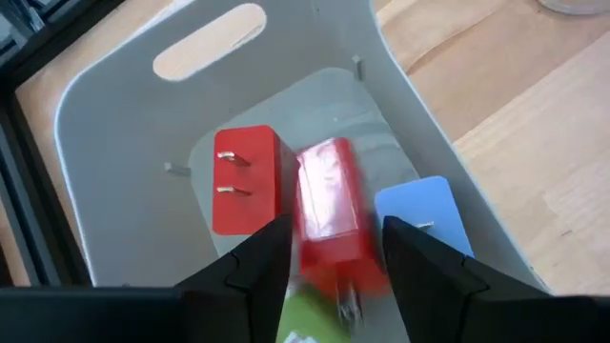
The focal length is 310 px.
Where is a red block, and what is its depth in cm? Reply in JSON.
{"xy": [261, 177], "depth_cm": 12.5}
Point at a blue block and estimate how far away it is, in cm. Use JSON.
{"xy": [417, 201], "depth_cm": 10.8}
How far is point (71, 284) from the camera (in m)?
0.19
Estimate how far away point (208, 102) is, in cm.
17.5
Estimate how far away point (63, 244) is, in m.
0.20
